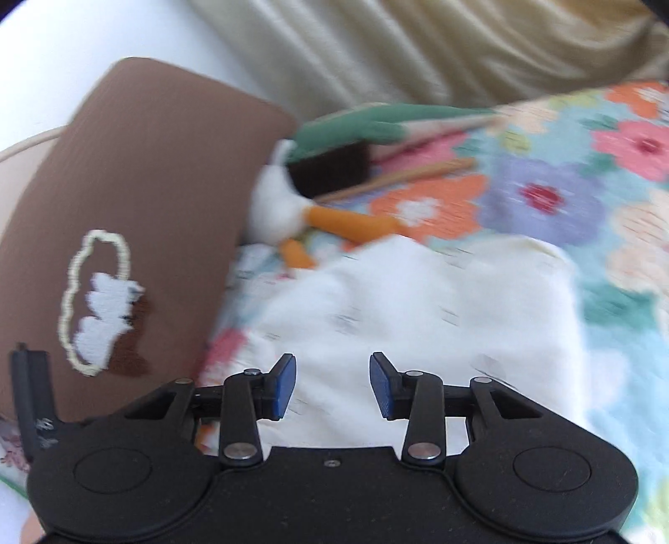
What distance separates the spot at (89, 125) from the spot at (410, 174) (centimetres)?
Looks like 47.6 centimetres.
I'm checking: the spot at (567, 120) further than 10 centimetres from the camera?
yes
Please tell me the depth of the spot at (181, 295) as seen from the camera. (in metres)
0.335 metres, roughly.
